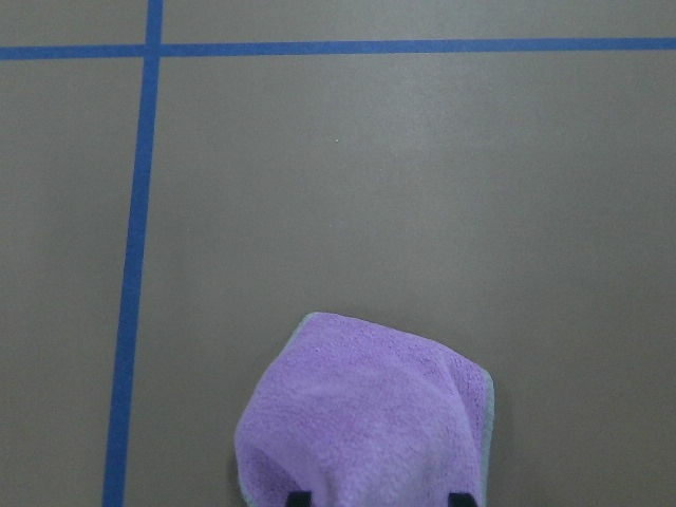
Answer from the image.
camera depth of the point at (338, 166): 29.7 centimeters
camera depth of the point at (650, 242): 29.0 centimeters
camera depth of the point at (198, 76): 31.1 centimeters
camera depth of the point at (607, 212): 29.5 centimeters
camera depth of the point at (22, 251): 27.2 centimeters
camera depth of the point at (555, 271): 28.2 centimeters
